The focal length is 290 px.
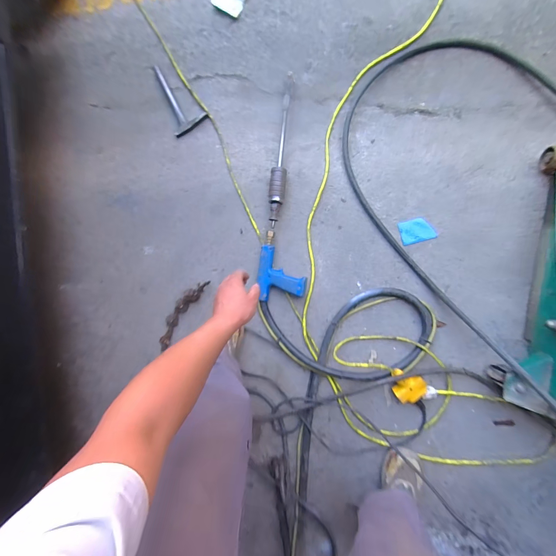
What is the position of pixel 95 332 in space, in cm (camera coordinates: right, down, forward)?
(-60.5, 18.0, 94.4)

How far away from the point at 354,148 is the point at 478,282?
1.672 feet

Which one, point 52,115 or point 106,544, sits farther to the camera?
point 52,115

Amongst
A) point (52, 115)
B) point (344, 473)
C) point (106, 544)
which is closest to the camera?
point (106, 544)

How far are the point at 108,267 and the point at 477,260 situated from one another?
111.2cm

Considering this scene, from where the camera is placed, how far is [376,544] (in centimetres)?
48.7

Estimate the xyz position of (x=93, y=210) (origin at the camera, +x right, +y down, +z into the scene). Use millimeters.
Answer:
(-612, -225, 948)

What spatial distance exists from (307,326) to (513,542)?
793 millimetres

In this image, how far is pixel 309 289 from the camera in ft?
2.763

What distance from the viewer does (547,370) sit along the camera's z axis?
67.7 centimetres

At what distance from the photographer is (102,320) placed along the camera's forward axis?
94.6 centimetres

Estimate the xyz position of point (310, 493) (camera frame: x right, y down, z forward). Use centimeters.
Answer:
(9.7, 64.4, 85.1)

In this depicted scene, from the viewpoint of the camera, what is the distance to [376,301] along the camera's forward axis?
805mm

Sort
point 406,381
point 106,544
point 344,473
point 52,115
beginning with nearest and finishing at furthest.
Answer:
1. point 106,544
2. point 406,381
3. point 344,473
4. point 52,115

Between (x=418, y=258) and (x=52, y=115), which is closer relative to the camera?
(x=418, y=258)

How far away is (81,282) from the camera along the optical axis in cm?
94.5

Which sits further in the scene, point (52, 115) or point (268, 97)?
point (52, 115)

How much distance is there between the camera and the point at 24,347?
712 mm

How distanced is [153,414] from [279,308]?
572mm

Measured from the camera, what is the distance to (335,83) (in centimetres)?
84.8

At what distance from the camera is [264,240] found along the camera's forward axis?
84.9 centimetres

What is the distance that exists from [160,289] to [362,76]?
0.895m

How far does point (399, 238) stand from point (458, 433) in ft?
1.848
